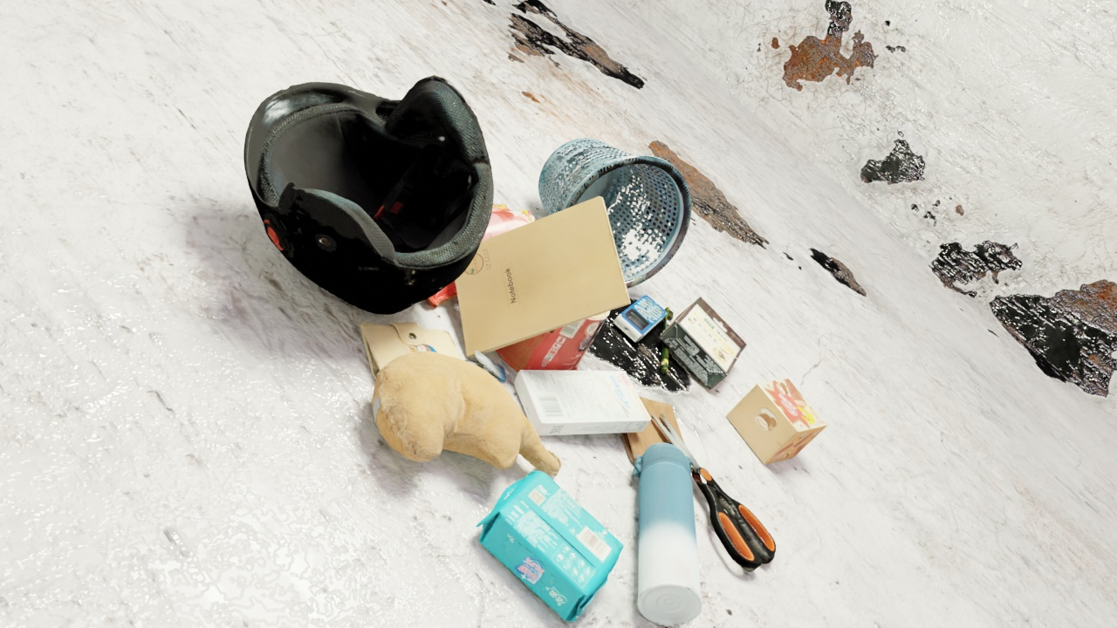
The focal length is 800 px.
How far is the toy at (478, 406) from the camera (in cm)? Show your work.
Edge pixels: (381, 436), (556, 456)
Physical span ≈ 18.4 cm
Span in pixels = √((556 − 381)² + (456 − 436)²) = 176 px
Distance from the camera = focal length × physical span / span in pixels = 800 × 18.4 / 176 = 83.6 cm
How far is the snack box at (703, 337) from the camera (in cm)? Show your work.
Edge pixels: (672, 320), (726, 376)
Physical span ≈ 12.2 cm
Span in pixels = √((726 − 672)² + (376 − 320)²) = 78 px
Distance from the camera = focal length × physical span / span in pixels = 800 × 12.2 / 78 = 125.1 cm
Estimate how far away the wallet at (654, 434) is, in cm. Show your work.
Edge pixels: (622, 438), (674, 409)
Physical span ≈ 7.7 cm
Span in pixels = √((674 − 622)² + (438 − 409)²) = 60 px
Distance from the camera = focal length × physical span / span in pixels = 800 × 7.7 / 60 = 102.7 cm
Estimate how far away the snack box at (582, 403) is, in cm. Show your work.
Edge pixels: (520, 403), (643, 403)
Physical span ≈ 15.0 cm
Span in pixels = 643 − 520 = 123 px
Distance from the camera = focal length × physical span / span in pixels = 800 × 15.0 / 123 = 97.6 cm
